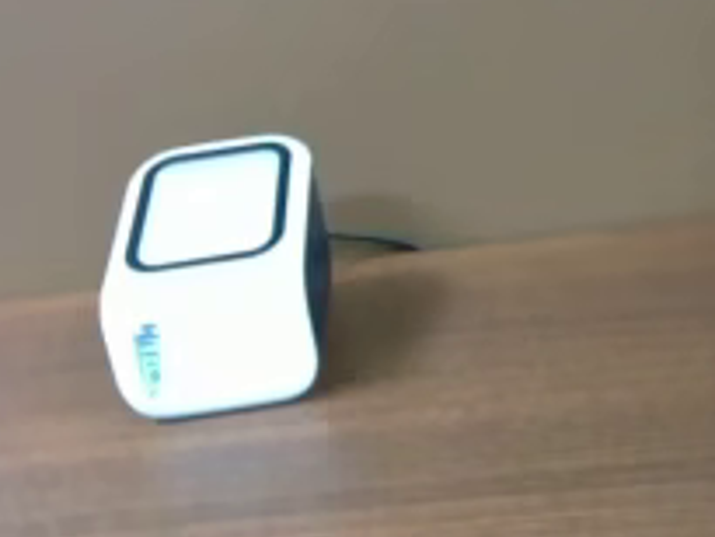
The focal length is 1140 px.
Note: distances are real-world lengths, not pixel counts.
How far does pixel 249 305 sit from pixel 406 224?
16.1 centimetres

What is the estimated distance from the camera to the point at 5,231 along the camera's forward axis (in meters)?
0.694

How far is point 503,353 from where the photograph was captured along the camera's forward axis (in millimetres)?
520

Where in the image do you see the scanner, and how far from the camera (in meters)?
[221,273], 0.513 meters

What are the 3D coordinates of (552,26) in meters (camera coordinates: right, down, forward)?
(0.101, -0.126, 0.579)

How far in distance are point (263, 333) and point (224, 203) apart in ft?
0.235

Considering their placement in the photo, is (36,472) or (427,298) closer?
(36,472)

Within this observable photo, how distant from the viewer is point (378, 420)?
1.625ft

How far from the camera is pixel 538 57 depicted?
1.930 ft

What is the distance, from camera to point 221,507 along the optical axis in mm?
464

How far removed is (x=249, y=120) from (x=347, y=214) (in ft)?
0.237

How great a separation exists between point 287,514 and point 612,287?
20.4 centimetres

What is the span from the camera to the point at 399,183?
0.636 meters

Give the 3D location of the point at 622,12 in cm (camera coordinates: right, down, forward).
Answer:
(13.6, -13.2, 56.8)

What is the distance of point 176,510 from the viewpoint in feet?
1.541

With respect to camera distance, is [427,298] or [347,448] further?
[427,298]

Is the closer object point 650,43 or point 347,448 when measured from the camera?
point 347,448

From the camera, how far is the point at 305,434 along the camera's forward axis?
49.8 cm
